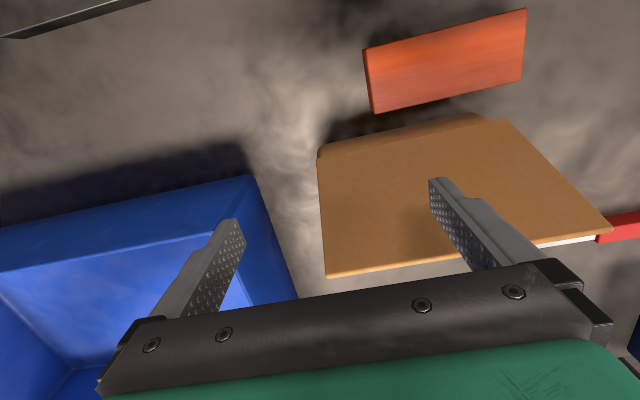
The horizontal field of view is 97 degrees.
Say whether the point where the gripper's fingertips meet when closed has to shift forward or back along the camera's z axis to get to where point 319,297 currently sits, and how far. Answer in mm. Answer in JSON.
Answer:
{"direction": "back", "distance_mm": 88}

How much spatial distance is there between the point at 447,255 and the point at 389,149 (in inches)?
4.47

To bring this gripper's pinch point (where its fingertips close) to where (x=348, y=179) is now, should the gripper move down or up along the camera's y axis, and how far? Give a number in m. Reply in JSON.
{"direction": "up", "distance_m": 0.025}

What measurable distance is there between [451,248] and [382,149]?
113 mm

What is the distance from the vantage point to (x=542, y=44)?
0.910ft

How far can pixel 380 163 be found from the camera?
0.802 feet

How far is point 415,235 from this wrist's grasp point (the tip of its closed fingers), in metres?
0.07

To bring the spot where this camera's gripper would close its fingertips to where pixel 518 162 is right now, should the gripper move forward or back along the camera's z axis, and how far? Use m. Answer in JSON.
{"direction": "forward", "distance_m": 0.047}

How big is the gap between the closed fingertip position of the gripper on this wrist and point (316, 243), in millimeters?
232

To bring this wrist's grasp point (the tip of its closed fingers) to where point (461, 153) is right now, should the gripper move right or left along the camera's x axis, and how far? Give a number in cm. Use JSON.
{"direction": "right", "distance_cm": 10.9}

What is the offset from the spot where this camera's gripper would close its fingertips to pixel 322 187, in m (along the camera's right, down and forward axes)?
(-0.005, -0.019, 0.076)

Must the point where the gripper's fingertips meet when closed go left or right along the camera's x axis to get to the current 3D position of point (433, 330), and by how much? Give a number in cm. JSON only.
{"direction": "right", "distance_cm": 1.8}

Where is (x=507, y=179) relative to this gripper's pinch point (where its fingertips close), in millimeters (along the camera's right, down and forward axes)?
(129, -23, 39)

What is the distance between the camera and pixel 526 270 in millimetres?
69

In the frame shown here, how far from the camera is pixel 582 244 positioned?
0.38 meters

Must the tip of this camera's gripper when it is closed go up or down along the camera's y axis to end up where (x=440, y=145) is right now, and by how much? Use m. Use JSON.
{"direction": "up", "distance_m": 0.055}

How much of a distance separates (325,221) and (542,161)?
16.6 centimetres

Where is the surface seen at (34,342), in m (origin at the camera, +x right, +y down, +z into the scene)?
(-0.478, 0.239, 0.471)

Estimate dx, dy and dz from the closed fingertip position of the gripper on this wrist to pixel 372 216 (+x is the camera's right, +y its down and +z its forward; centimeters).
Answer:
(3.2, 0.4, 4.4)

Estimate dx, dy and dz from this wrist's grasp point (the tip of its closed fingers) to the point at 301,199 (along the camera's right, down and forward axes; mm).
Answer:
(-30, -9, 195)
